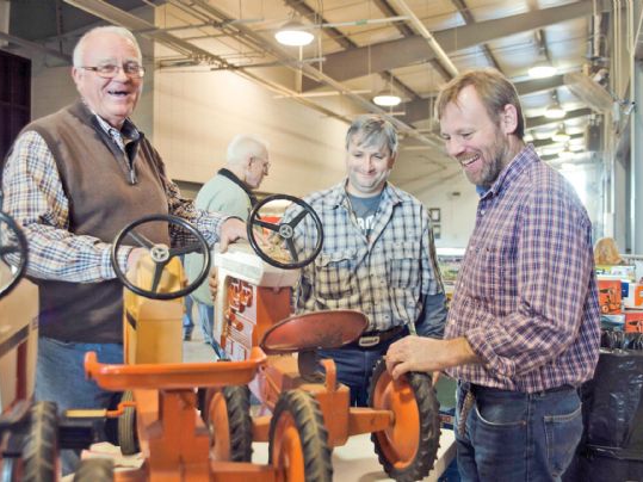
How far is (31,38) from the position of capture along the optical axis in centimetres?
992

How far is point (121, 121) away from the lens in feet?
5.74

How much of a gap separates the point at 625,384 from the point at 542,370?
3.81 ft

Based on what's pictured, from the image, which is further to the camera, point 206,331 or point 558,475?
point 206,331

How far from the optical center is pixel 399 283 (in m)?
2.30

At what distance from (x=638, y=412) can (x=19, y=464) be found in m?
2.18

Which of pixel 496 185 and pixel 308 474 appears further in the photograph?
pixel 496 185

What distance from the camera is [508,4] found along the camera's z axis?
10.8m

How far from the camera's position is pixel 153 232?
69.9 inches

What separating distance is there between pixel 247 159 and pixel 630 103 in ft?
15.0

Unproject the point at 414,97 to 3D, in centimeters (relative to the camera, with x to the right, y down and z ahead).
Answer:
(237, -366, 1734)

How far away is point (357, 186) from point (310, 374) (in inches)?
35.3

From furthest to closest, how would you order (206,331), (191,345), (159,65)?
(159,65)
(191,345)
(206,331)

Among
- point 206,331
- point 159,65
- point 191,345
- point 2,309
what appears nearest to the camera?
point 2,309

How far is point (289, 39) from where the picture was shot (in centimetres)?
767

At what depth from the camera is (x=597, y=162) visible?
19.7 metres

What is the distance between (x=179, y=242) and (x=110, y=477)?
42.1 inches

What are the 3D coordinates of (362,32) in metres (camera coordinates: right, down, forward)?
(0.69, -3.52, 11.52)

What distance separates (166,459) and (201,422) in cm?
10

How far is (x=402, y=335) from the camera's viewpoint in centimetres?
228

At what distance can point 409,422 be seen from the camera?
5.29 ft

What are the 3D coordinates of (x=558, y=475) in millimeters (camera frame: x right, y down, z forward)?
(550, 543, 1575)

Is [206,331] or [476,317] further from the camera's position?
[206,331]
